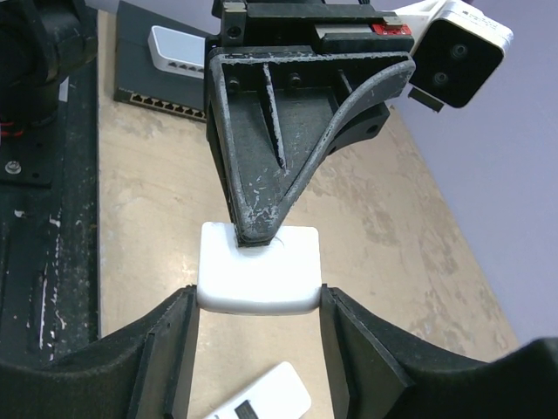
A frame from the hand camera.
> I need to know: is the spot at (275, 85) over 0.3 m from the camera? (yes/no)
no
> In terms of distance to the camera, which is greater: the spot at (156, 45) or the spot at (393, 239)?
the spot at (393, 239)
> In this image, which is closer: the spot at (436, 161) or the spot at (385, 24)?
the spot at (385, 24)
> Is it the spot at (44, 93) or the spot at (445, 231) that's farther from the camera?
the spot at (445, 231)
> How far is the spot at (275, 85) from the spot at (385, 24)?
0.062 m
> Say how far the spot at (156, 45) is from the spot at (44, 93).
0.205 m
